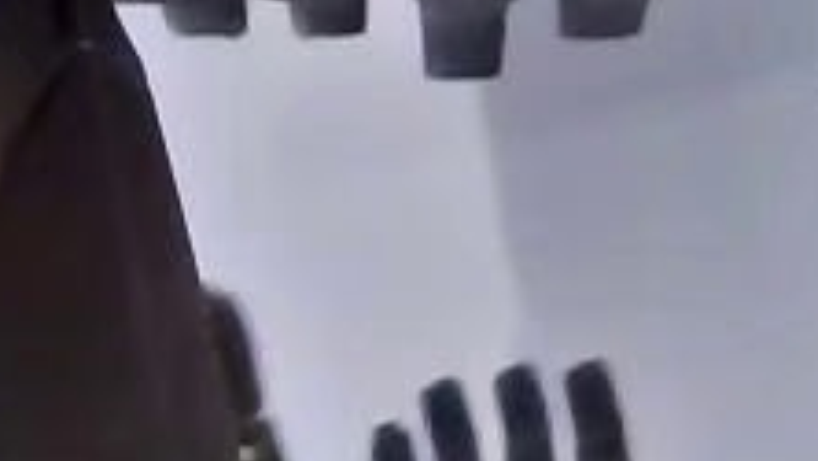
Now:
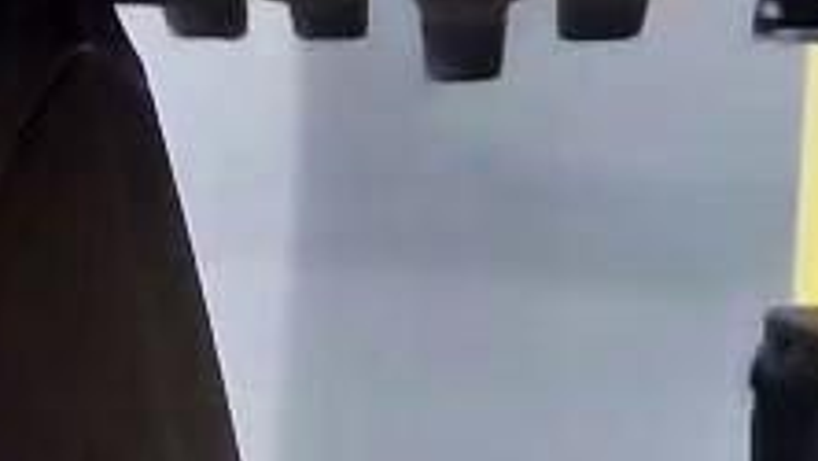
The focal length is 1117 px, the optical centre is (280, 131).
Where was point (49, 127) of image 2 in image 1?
on the gripper
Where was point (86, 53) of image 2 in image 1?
on the gripper
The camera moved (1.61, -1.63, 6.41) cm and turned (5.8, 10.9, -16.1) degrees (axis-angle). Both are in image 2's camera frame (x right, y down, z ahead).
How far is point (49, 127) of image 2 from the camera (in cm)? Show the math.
Match in image 1: it moves with the camera, so can't triangulate
Depth ≈ 6.4 cm
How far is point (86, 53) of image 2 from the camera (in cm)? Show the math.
Match in image 1: it moves with the camera, so can't triangulate
Depth ≈ 7.0 cm
